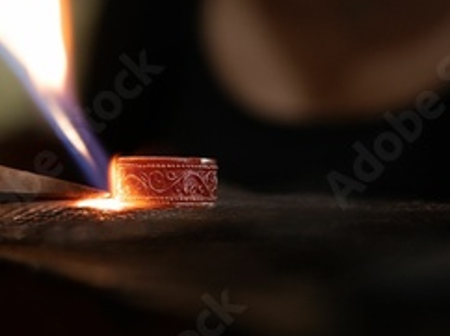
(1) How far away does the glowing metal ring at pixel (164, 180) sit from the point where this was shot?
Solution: 23 cm
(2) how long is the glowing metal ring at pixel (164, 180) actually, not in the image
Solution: 2 cm
